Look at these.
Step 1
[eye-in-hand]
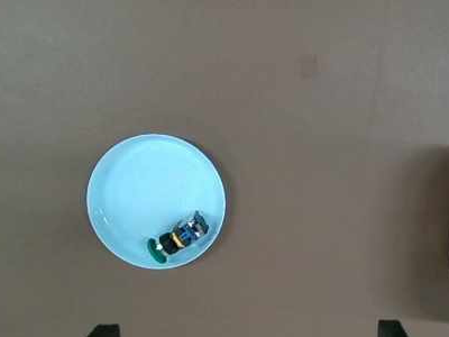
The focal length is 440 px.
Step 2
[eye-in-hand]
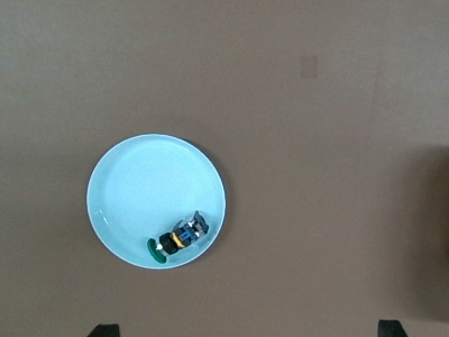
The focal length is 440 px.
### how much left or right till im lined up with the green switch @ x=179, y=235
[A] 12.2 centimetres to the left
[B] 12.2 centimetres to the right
A

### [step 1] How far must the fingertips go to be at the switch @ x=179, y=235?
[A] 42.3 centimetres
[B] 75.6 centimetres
A

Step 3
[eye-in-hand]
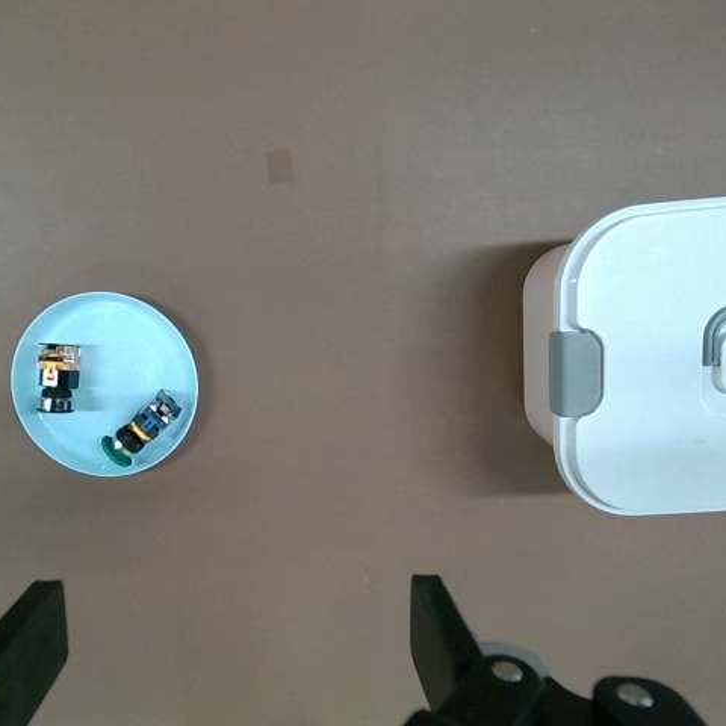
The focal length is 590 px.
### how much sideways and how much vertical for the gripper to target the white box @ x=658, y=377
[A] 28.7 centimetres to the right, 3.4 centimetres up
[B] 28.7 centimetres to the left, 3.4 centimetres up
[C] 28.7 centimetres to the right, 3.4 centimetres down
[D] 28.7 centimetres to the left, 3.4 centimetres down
A

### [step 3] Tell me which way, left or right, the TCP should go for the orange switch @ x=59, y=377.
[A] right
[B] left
B

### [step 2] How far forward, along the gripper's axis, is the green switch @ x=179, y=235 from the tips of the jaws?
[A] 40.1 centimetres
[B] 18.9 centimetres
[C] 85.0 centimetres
A

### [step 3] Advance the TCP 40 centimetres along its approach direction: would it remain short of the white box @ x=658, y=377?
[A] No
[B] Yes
A

